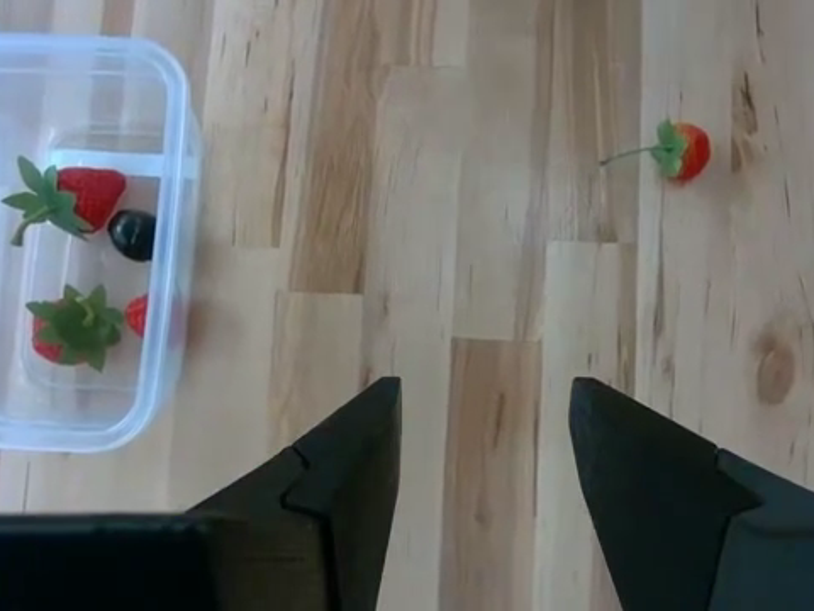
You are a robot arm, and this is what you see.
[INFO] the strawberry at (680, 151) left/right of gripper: right
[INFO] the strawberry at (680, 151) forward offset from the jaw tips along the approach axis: 165mm
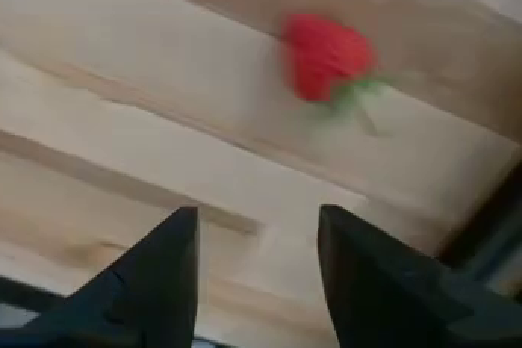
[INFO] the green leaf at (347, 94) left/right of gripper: right
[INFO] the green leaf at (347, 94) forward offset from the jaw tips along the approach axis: 104mm
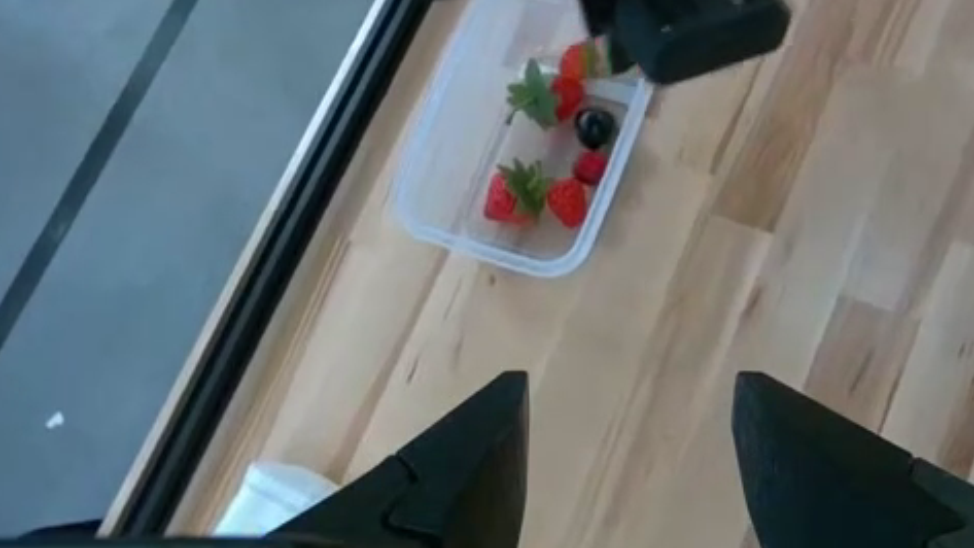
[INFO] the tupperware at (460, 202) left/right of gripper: left
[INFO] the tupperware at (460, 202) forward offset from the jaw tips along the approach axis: 319mm
